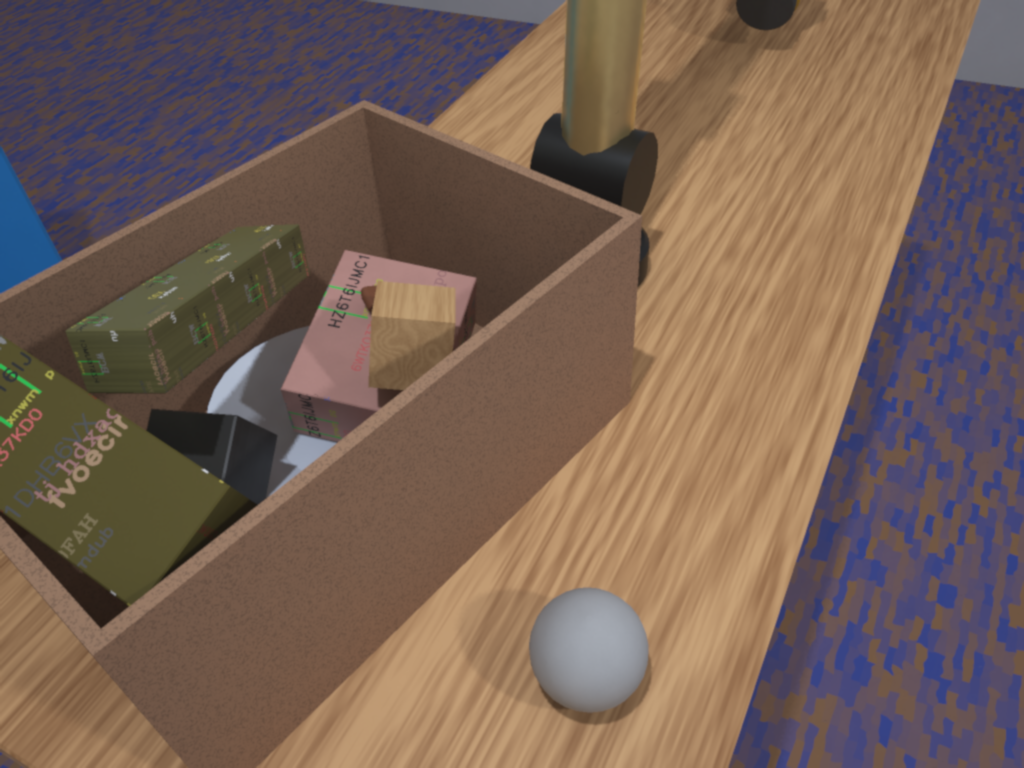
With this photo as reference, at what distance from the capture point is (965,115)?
8.988ft

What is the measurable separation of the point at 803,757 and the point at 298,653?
118.3cm

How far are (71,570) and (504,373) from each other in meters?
0.328

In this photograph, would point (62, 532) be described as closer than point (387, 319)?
Yes

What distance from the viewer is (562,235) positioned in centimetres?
58.2

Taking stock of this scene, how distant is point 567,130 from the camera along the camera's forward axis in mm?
661

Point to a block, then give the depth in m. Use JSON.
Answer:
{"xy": [409, 332], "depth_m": 0.515}

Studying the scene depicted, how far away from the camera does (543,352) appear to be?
1.690ft

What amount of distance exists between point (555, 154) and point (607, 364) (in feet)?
0.612

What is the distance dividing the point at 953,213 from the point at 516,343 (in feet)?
7.541

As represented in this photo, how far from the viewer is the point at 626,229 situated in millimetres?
526

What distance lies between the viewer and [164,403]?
2.079 ft

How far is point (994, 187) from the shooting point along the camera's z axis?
245.4cm

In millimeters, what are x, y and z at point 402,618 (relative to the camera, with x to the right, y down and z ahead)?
(-68, 145, 529)

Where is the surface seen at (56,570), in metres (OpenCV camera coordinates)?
(-0.305, 0.125, 0.572)

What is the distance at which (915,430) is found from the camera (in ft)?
6.039

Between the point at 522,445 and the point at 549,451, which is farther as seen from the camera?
the point at 549,451

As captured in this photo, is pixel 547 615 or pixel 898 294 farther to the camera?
pixel 898 294
